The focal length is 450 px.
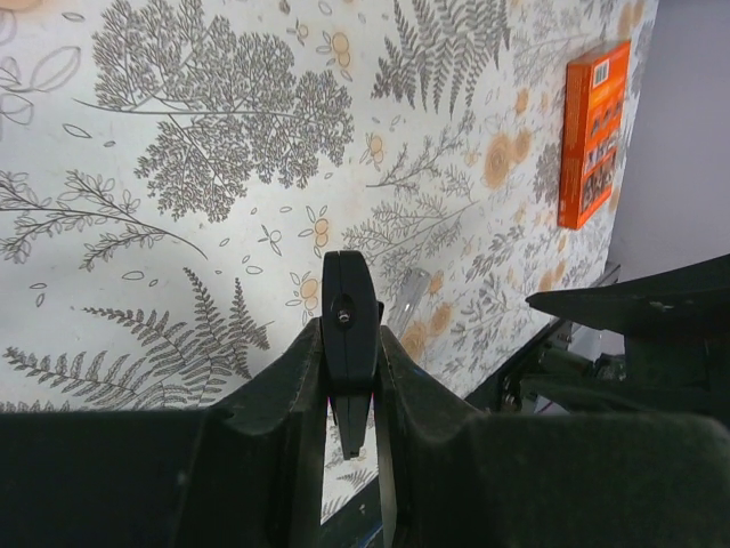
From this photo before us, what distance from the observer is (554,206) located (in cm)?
48.9

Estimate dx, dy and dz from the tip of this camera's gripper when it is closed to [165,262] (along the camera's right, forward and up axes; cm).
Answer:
(-8.2, 4.6, 2.5)

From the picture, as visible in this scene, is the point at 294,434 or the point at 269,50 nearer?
the point at 294,434

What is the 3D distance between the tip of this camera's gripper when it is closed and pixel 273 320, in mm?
109

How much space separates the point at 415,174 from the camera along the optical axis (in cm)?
30.3

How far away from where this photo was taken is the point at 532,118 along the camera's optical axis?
39.8 cm

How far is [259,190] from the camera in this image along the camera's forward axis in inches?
8.63

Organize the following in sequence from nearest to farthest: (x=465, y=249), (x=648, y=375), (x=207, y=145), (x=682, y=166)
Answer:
(x=207, y=145) < (x=648, y=375) < (x=465, y=249) < (x=682, y=166)

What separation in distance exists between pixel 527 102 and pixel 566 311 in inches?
8.06

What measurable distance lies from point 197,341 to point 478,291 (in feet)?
0.90

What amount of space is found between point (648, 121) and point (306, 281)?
62.6cm

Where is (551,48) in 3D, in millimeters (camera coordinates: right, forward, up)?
(172, 389, 202)

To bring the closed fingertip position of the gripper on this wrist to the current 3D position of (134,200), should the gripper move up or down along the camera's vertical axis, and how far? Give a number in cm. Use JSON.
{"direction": "up", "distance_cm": 4.9}

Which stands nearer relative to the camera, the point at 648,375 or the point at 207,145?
the point at 207,145

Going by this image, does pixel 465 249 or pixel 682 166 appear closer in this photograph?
pixel 465 249

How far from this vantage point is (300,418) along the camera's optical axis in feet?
0.23

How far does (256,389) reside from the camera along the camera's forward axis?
0.286ft

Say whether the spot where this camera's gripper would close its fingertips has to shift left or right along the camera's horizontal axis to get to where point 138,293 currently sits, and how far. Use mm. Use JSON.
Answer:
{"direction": "left", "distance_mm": 92}

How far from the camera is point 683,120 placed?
1.992 ft

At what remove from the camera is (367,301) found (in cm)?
11.5

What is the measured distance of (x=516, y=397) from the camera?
1.838 ft

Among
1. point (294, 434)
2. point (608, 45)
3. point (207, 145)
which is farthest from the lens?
point (608, 45)

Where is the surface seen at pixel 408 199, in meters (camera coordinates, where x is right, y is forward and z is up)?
(0.036, 0.305, 0.054)

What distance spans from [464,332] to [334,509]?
0.621 ft

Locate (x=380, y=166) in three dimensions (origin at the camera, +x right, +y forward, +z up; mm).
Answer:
(15, 275, 69)

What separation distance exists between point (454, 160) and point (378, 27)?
4.57 inches

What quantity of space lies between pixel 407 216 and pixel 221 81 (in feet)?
0.51
